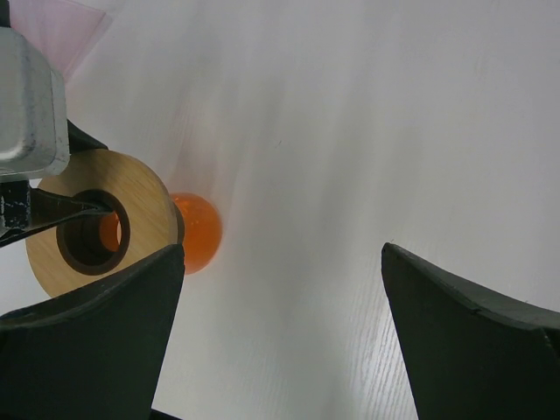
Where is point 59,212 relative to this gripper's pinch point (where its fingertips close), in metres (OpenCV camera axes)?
(-0.127, -0.017, 0.043)

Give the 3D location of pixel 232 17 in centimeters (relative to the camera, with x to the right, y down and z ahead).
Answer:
(-6.0, -22.5, 39.3)

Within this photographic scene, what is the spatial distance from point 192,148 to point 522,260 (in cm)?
35.4

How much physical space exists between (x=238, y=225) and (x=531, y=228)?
0.287m

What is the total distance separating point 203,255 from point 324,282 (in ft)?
0.414

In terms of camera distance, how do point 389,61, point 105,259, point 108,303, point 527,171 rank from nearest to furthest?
point 108,303, point 105,259, point 527,171, point 389,61

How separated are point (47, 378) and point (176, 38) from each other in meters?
0.422

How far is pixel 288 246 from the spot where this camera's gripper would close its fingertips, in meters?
0.209

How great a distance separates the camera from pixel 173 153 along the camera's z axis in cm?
39.0

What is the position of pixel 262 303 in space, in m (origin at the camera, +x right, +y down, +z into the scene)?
(-0.022, 0.095, 0.356)

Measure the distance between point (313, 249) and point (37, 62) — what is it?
282 mm

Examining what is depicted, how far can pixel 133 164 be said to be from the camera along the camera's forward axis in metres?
0.242

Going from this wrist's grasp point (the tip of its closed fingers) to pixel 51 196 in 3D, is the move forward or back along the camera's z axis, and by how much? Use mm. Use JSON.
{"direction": "forward", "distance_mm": 36}

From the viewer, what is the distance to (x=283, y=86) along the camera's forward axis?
37.5cm

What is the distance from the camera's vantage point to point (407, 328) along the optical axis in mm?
119

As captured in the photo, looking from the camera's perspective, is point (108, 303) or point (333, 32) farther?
point (333, 32)

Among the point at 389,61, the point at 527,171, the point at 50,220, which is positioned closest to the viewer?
the point at 50,220

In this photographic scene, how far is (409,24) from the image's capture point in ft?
1.171

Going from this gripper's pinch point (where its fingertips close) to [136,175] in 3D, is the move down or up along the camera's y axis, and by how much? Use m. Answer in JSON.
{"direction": "up", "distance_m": 0.043}

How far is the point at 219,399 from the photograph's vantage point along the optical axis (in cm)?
35.6

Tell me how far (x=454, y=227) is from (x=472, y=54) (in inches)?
6.98

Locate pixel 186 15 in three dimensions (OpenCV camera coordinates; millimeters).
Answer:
(-116, -235, 404)

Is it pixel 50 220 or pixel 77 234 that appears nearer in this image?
pixel 50 220

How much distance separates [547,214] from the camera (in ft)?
1.044

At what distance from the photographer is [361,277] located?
1.121 feet

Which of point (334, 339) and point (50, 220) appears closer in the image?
point (50, 220)

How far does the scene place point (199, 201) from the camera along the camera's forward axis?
368mm
